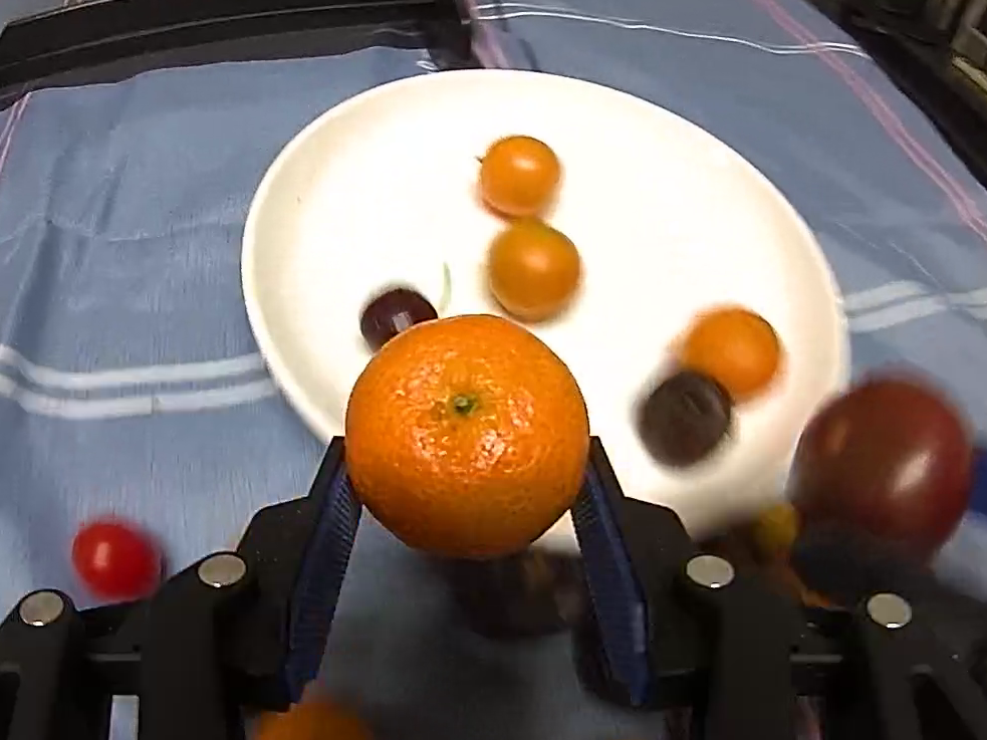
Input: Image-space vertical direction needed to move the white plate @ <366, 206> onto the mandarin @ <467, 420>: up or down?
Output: down
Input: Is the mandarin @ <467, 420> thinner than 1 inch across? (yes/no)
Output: no
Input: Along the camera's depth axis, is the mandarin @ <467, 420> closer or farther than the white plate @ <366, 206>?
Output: closer
